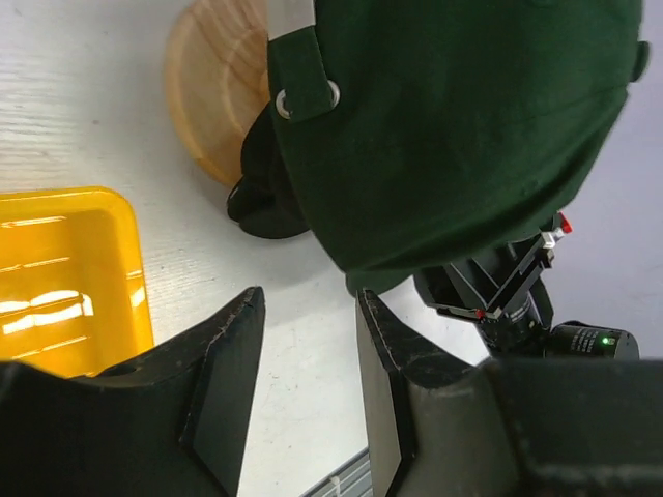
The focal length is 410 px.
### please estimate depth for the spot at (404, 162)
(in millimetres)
approx. 189 millimetres

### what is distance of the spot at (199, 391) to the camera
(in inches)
approx. 2.9 inches

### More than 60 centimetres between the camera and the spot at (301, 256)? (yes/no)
no

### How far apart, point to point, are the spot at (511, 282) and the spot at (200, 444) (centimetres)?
approx. 32.1 centimetres

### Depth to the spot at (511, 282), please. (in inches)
approx. 13.4 inches

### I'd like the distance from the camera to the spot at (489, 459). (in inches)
approx. 1.4 inches

